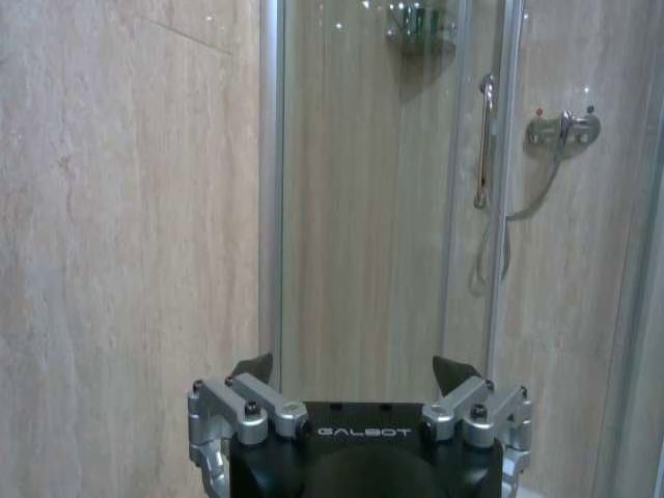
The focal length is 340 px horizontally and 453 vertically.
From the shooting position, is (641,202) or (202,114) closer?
(202,114)

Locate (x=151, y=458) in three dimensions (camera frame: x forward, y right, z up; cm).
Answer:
(57.1, -31.4, -26.6)

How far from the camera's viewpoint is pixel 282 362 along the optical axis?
2.519ft

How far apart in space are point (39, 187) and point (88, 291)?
11.6 centimetres

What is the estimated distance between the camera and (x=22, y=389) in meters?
0.419

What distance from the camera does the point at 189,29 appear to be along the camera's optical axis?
564mm

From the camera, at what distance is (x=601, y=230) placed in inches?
42.54

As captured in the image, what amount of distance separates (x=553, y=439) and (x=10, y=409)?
1.453 metres

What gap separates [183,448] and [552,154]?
4.057ft

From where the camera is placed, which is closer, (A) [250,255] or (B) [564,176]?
(A) [250,255]

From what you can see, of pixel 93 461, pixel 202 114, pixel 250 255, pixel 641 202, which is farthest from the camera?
pixel 641 202

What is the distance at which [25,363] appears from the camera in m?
0.419

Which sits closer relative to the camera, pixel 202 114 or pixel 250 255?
pixel 202 114

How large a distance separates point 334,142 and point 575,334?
998 mm

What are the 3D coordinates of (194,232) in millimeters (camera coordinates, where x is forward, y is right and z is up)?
(602, -253, 23)

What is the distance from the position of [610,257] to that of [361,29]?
3.205 feet

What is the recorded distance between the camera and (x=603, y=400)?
3.647 feet

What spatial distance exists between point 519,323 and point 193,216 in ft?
3.719

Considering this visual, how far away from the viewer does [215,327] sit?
2.165ft

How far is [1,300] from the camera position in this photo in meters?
0.396

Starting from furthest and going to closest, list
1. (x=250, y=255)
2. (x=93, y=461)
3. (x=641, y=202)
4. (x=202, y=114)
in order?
(x=641, y=202)
(x=250, y=255)
(x=202, y=114)
(x=93, y=461)

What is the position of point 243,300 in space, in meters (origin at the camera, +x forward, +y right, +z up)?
(0.714, -0.196, -0.079)

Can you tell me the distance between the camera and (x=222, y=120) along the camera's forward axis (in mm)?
633
